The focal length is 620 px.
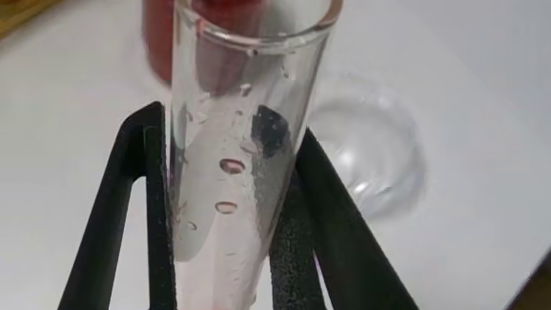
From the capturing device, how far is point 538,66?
494mm

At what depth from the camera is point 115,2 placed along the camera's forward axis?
45.0 cm

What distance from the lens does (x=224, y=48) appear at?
8.6cm

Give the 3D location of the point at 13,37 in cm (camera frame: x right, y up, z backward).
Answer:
(-18.8, 8.5, -41.6)

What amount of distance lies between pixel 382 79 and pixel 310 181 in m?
0.360

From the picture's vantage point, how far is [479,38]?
0.497 metres

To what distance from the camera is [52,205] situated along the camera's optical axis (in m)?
0.359

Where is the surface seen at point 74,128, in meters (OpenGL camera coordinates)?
(-0.132, 0.018, -0.389)

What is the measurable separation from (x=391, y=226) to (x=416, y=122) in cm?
8.4

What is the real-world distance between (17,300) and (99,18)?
0.708ft

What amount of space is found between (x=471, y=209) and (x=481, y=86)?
10.3 centimetres

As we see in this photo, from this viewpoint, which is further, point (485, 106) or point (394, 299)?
point (485, 106)

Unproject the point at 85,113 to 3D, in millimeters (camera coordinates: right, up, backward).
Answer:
(-127, 28, -397)

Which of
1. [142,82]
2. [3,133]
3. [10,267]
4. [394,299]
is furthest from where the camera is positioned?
[142,82]

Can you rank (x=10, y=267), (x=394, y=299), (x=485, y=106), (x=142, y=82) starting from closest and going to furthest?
(x=394, y=299) < (x=10, y=267) < (x=142, y=82) < (x=485, y=106)

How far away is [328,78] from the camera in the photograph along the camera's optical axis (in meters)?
0.450

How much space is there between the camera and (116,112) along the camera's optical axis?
40.2 cm

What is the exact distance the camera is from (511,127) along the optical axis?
459 mm

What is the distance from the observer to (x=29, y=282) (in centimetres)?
33.3

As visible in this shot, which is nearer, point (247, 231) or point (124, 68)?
point (247, 231)

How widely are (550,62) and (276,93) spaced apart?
45.7cm

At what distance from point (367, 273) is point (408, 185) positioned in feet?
1.097

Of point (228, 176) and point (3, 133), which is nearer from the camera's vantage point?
point (228, 176)
